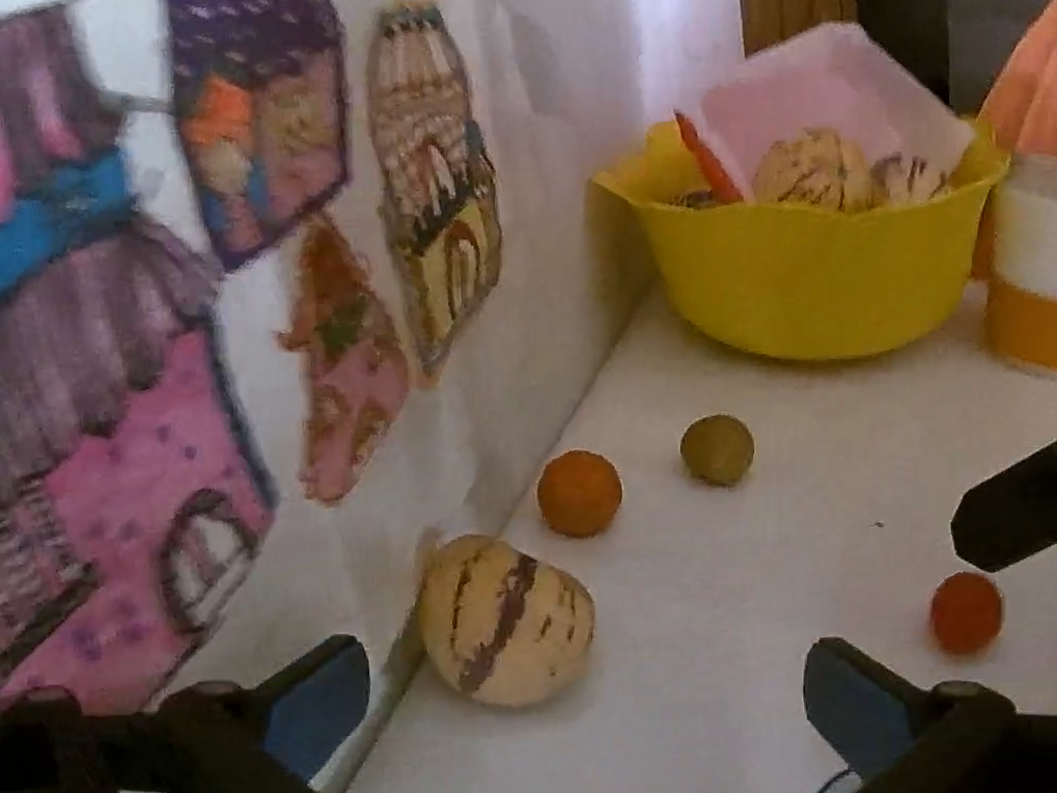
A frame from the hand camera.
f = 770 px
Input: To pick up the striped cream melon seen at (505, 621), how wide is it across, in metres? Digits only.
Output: 0.048
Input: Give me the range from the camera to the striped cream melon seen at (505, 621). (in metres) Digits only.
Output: 0.188
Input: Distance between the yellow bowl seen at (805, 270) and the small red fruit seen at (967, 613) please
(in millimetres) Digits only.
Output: 171
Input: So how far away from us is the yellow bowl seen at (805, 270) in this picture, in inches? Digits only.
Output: 12.4
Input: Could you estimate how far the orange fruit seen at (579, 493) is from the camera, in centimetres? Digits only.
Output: 26.7
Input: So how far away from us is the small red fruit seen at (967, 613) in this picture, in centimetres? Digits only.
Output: 20.0
